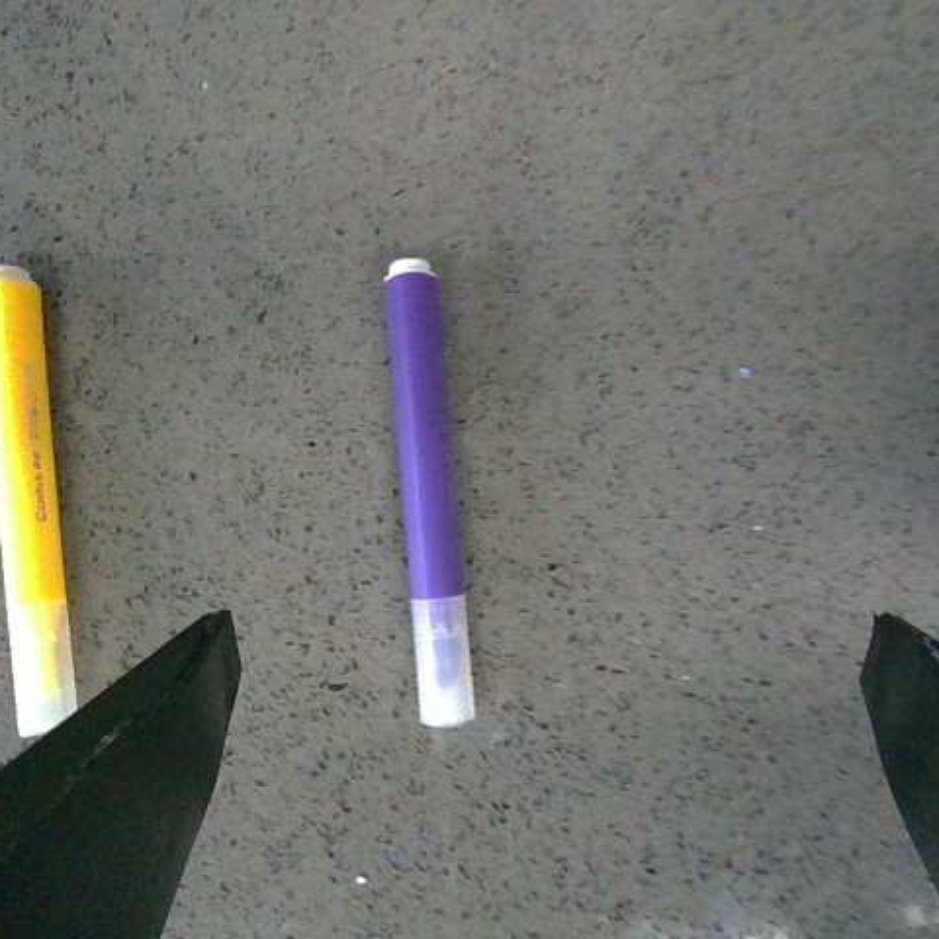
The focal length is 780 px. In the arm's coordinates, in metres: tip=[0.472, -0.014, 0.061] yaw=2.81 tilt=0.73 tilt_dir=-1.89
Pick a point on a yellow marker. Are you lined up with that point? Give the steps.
Yellow marker: pixel (10, 298)
Where the gripper would land if lowered straight down: (498, 644)
Error right in the picture ≈ -0.140 m
Error up in the picture ≈ 0.093 m
Picture right, in the arm's axes = (cos(yaw), sin(yaw)) = (cos(2.81), sin(2.81)) = (-0.946, 0.326)
Picture up, in the arm's axes = (-sin(yaw), cos(yaw)) = (-0.326, -0.946)
Move = error right · picture right + error up · picture up = -0.140 · (-0.946, 0.326) + 0.093 · (-0.326, -0.946) = (0.102, -0.134) m
New position = tip + move = (0.472, -0.014) + (0.102, -0.134) = (0.574, -0.148) m
Length of the move = √(0.102² + (-0.134)²) = 0.168 m
Lined up (within 0.02 m)? 0.168 ≥ 0.02, so no
